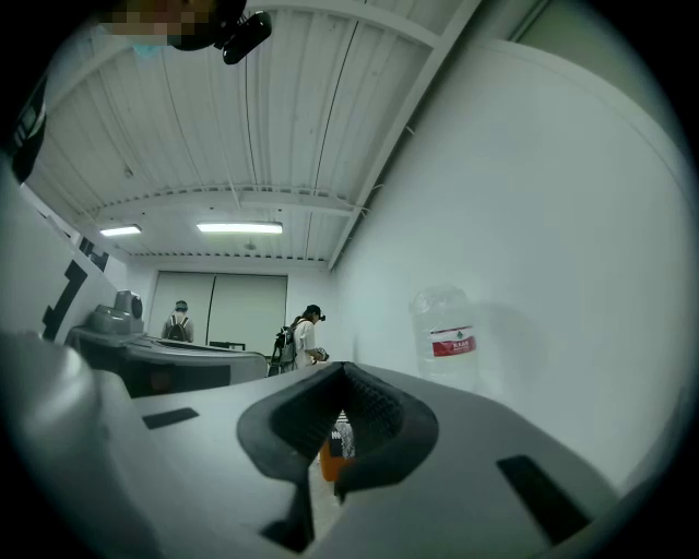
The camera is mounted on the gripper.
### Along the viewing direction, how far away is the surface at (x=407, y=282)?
1.24m.

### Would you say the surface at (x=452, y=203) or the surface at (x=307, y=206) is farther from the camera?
The surface at (x=307, y=206).

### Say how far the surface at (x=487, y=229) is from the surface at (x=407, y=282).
0.69m.

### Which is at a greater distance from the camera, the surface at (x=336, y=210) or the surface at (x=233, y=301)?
The surface at (x=233, y=301).

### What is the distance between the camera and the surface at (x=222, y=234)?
2.44m.

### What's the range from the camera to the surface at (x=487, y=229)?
0.63m.

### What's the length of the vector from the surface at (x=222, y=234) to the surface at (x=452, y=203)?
3.27m.

